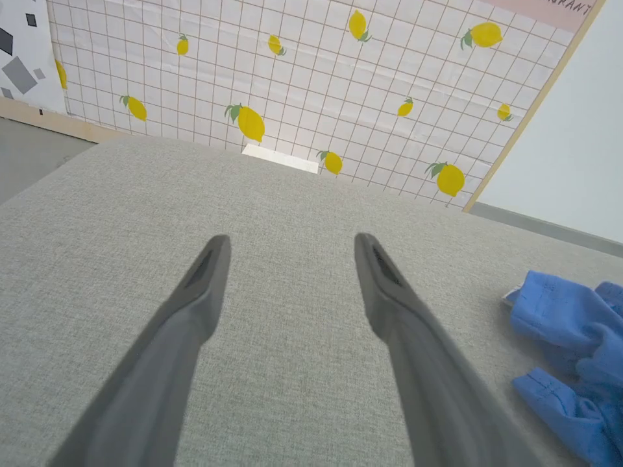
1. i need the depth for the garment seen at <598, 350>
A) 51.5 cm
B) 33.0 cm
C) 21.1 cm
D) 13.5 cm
C)
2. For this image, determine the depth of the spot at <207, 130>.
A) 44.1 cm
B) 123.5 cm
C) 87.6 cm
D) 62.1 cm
C)
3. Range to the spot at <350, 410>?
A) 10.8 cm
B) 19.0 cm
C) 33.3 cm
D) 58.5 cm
B)
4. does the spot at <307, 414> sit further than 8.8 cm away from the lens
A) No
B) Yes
B)
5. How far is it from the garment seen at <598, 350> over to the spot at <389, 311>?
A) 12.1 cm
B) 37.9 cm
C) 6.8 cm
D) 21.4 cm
D)
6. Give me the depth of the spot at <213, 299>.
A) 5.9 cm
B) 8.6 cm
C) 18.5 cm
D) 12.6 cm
B)
